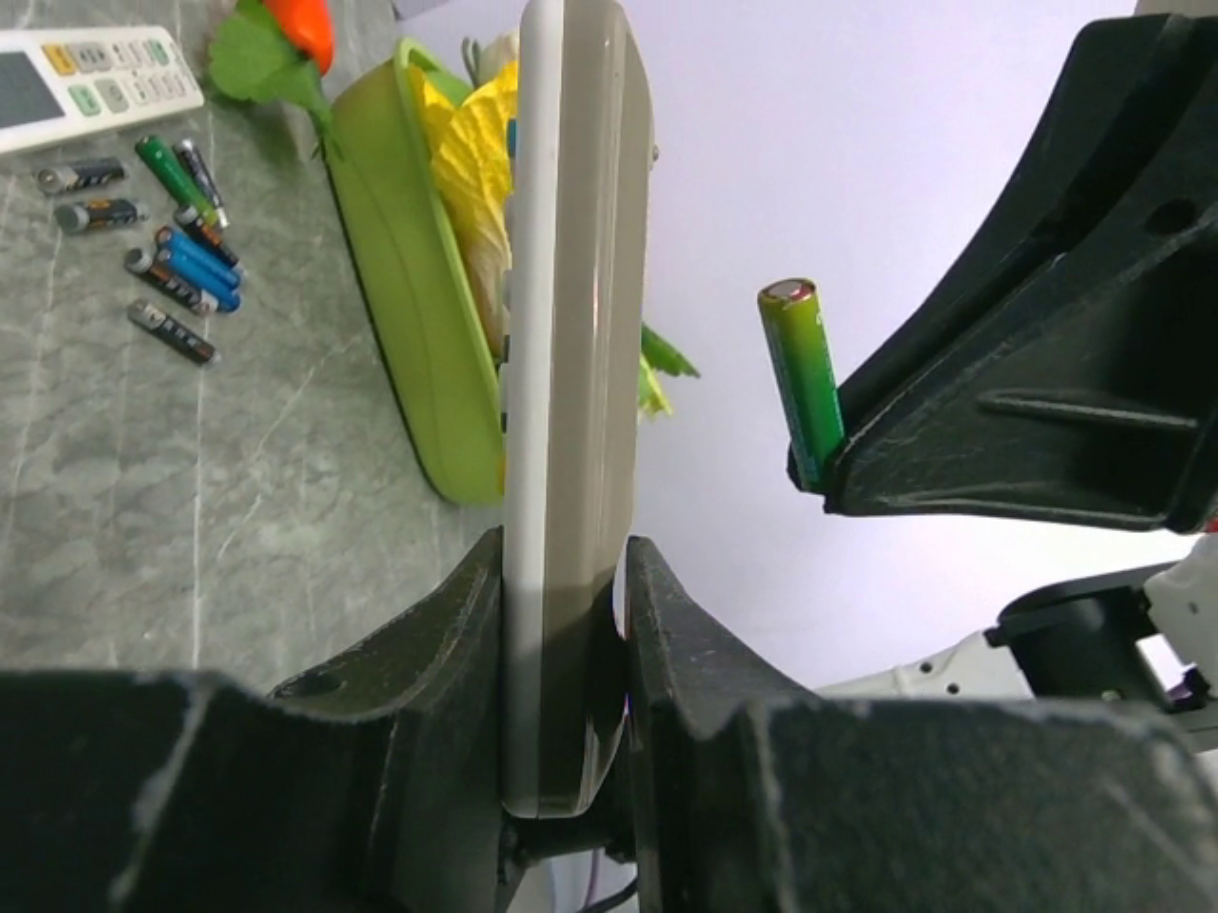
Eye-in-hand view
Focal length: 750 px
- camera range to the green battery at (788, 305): 12.6 centimeters
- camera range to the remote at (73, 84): 27.3 centimeters
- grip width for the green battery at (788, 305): 1.0 centimeters
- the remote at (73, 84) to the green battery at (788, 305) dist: 29.5 centimeters
